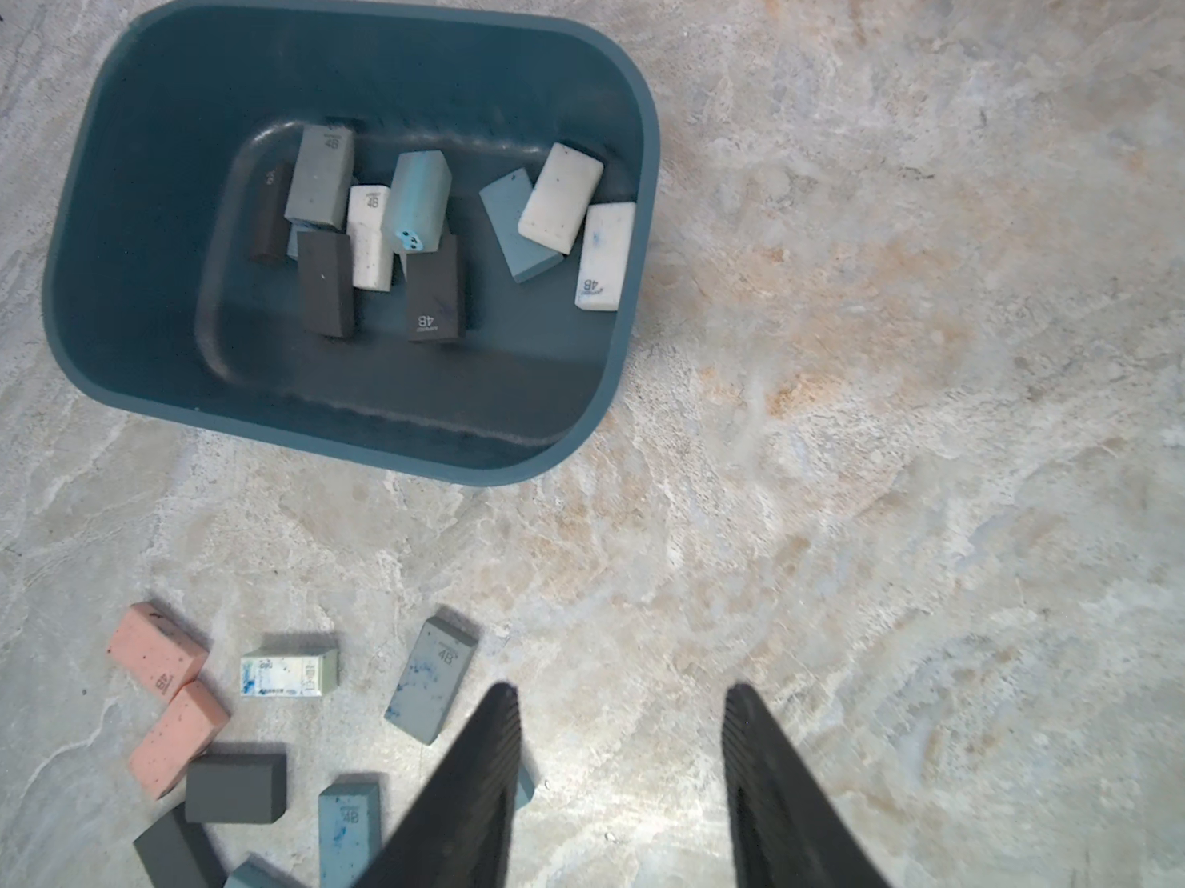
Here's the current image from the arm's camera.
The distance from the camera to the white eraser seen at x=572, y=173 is 246 mm.
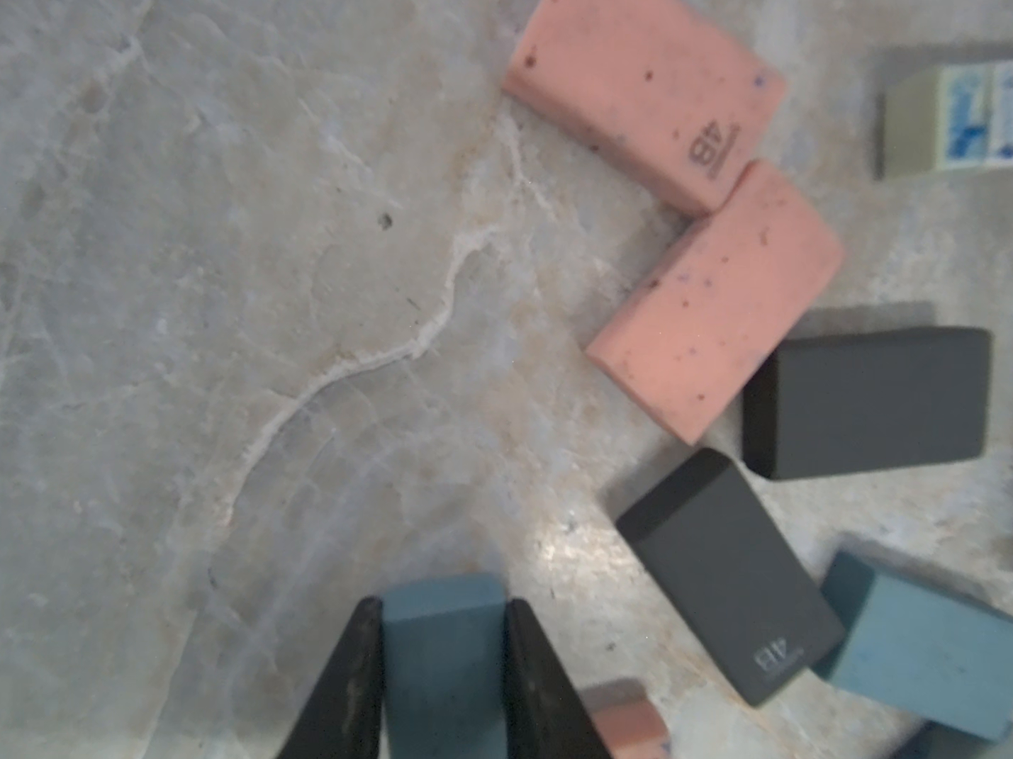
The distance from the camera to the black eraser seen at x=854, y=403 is 90 mm.
